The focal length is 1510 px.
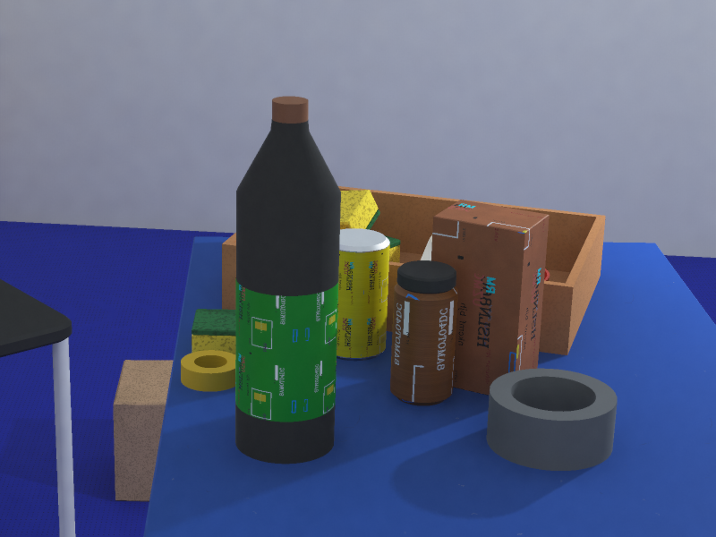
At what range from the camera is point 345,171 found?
446.5cm

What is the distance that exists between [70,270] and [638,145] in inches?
65.34

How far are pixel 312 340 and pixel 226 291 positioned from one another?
38.5 centimetres

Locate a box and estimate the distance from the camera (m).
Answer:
(493, 287), 1.423 m

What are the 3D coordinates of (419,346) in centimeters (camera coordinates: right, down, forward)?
(5.7, 7.3, 140.5)

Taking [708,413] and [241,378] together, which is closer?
[241,378]

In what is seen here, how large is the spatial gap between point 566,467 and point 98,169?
337.8cm

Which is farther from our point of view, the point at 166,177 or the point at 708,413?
the point at 166,177

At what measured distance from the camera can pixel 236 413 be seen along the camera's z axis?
1328mm

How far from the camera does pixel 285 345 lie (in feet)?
4.174

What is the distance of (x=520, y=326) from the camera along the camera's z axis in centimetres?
142.7

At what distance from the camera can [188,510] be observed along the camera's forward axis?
1.226 m

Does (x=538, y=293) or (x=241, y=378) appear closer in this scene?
(x=241, y=378)

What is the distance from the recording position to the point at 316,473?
1.295 metres

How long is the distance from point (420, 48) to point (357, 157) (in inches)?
14.57

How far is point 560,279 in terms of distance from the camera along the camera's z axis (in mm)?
1771

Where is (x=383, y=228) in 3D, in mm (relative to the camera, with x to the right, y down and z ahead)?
(31, -49, 1845)

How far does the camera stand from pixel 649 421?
1.413m
